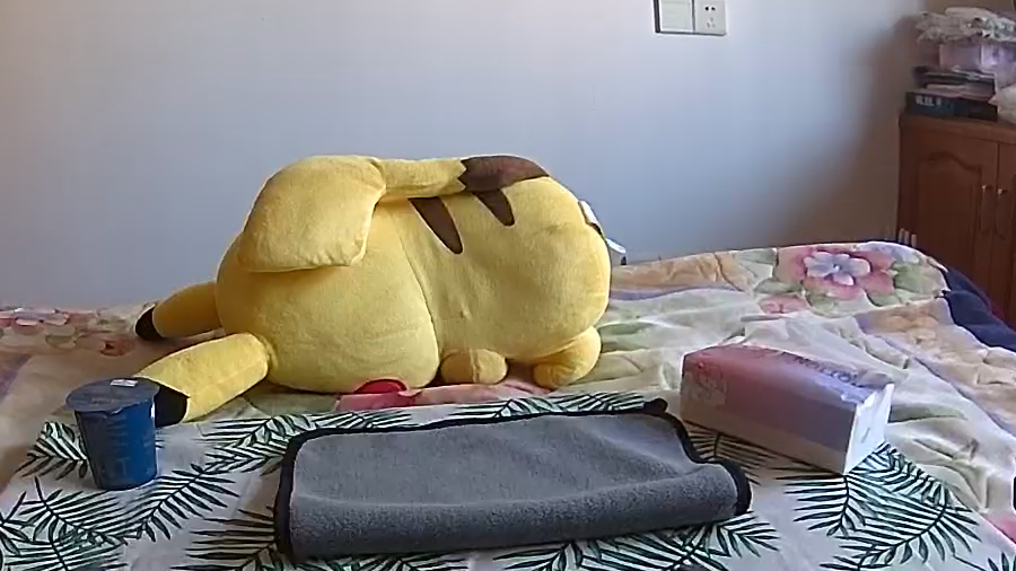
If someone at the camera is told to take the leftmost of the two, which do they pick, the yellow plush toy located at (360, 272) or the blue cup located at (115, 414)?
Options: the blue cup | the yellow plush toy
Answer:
the blue cup
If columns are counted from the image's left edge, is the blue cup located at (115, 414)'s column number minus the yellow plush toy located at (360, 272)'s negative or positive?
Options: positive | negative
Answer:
negative
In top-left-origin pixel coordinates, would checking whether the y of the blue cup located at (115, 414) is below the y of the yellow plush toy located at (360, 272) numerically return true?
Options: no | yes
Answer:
no
